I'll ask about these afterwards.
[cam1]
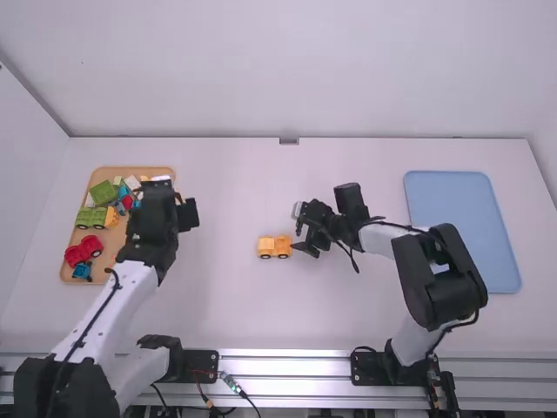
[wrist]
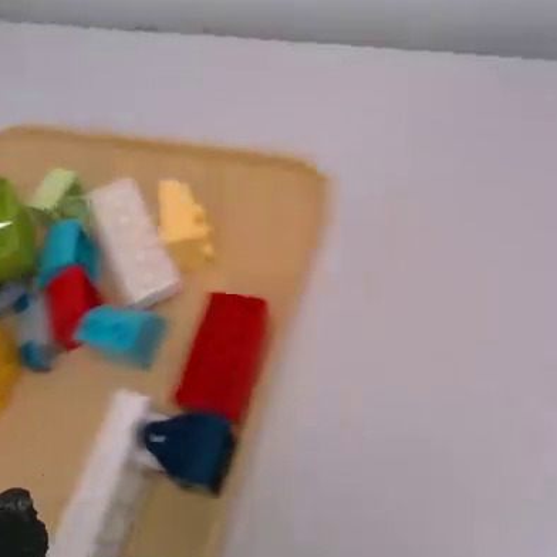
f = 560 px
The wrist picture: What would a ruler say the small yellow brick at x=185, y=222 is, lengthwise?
Approx. 1.9 inches.
